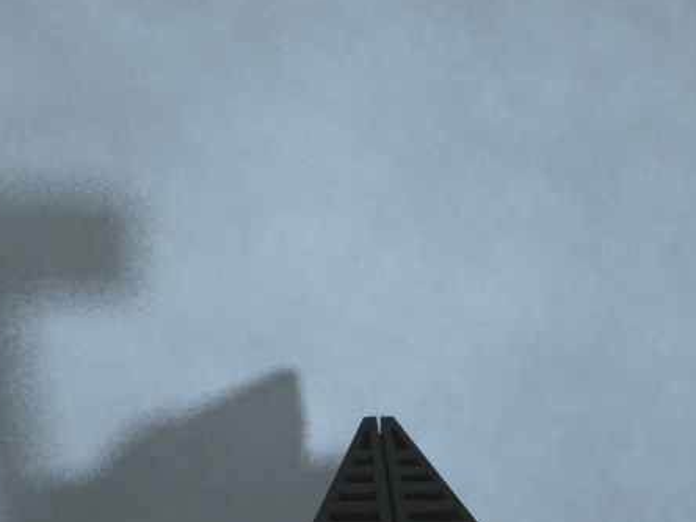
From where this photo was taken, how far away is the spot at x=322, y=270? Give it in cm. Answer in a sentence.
From the viewpoint of this photo, the spot at x=322, y=270 is 20.8 cm away.
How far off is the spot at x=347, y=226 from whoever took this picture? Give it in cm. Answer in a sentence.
As far as I can tell, the spot at x=347, y=226 is 21.3 cm from the camera.
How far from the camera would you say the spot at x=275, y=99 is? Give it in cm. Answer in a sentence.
Looking through the camera, the spot at x=275, y=99 is about 21.3 cm away.
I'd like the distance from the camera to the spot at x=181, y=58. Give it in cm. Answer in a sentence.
From the viewpoint of this photo, the spot at x=181, y=58 is 20.6 cm away.
